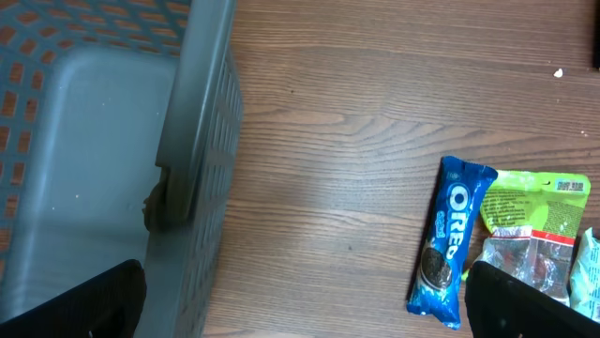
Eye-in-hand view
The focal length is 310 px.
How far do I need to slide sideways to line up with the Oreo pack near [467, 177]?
Looks like 19.8 centimetres to the right.
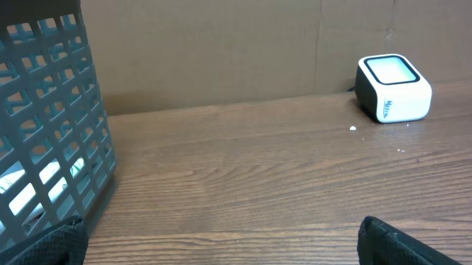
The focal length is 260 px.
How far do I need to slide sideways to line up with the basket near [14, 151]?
Looks like 16.2 centimetres to the left.
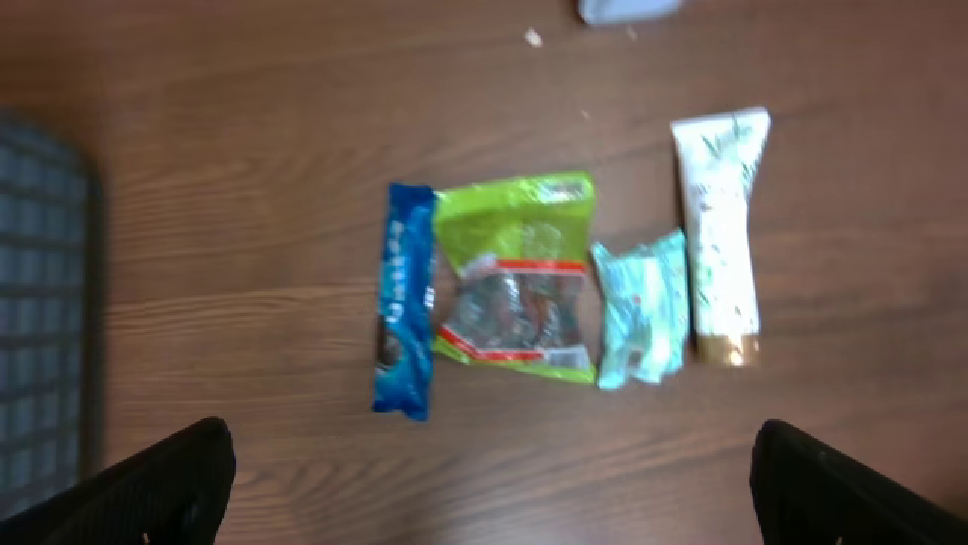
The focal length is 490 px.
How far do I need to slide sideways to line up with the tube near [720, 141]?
Looks like 20.0 centimetres to the right.
